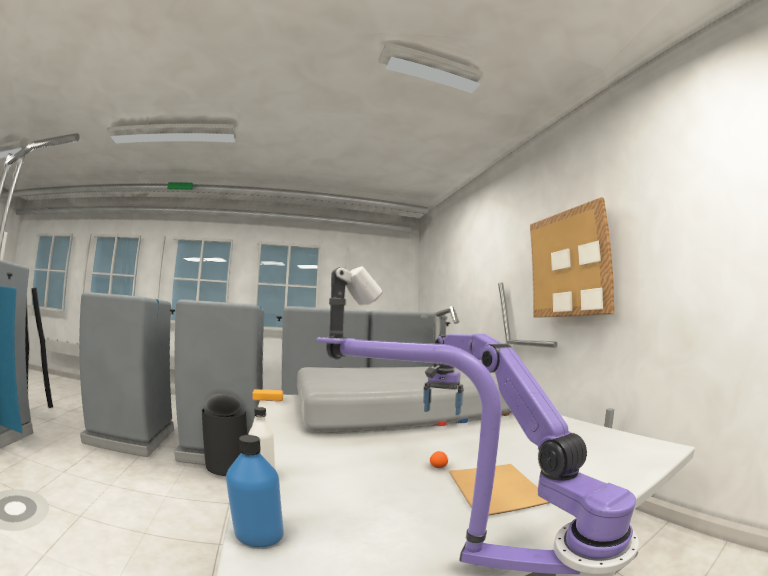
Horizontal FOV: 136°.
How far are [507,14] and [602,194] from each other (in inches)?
63.46

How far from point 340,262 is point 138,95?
4.084 meters

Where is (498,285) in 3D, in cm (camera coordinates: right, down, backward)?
(128.5, -2.8, -348.5)

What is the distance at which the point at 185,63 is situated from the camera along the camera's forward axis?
6.188ft

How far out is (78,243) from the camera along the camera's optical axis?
4.081 meters

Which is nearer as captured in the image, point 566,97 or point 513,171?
point 566,97

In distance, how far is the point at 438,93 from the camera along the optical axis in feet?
8.264

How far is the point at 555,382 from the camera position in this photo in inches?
104.06

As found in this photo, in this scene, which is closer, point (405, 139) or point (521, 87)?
point (521, 87)

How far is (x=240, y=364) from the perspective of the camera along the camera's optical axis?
8.377 ft

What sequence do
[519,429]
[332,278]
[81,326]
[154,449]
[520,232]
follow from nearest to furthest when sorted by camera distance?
[332,278] → [519,429] → [81,326] → [154,449] → [520,232]

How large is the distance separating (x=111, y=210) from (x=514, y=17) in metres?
6.142

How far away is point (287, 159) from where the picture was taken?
381.2cm

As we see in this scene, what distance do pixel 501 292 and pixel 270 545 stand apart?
335.6cm

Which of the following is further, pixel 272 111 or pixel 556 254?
pixel 272 111

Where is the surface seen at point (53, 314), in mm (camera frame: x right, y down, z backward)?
(-6187, 496, -3787)

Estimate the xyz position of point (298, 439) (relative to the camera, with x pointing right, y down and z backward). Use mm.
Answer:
(-338, 599, -1156)

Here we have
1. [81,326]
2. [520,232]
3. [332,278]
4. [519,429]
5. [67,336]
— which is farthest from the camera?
[67,336]

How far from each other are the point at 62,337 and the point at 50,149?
3422 mm

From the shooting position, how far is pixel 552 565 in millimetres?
352

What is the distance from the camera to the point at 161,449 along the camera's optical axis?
2.385 m

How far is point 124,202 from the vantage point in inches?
175.07

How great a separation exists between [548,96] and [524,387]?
2.852 m
